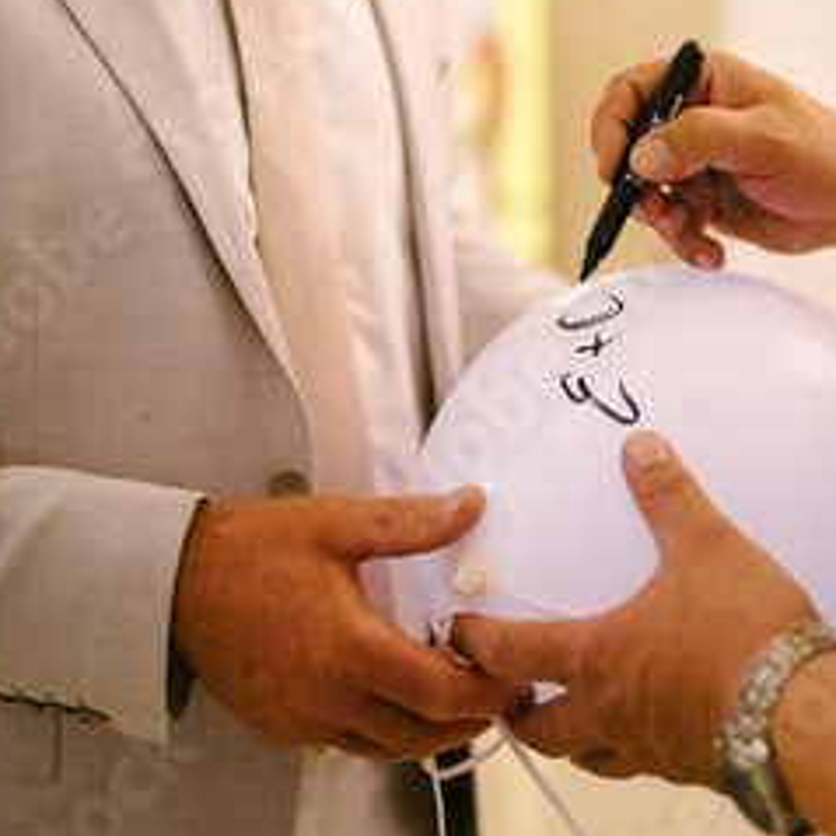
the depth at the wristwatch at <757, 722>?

Approx. 0.616 m

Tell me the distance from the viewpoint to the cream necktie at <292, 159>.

Approx. 0.896 m

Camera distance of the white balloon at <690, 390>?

Approx. 0.734 m

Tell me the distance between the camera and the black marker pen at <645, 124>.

Approx. 0.919 m

